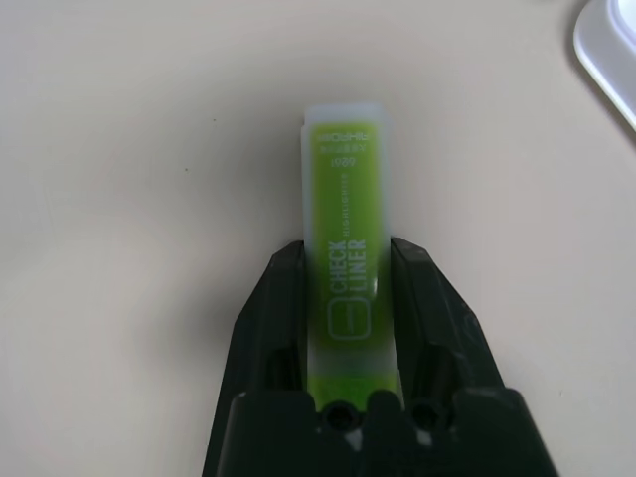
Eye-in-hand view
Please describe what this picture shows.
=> A black gripper holds a green and white highlighter above a plain, pale surface, with part of a white object visible at one corner.
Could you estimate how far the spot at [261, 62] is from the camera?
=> From where the picture was taken, the spot at [261, 62] is about 127 mm away.
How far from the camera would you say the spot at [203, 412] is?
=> The z-distance from the camera to the spot at [203, 412] is 120 mm.
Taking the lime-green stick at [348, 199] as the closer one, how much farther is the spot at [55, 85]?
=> The range offset of the spot at [55, 85] beyond the lime-green stick at [348, 199] is 21 mm.
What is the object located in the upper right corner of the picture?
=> A partly visible white object with a rounded corner
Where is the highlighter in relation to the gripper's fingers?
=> Between the two fingers
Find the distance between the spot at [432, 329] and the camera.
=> In camera coordinates, the spot at [432, 329] has a depth of 80 mm.
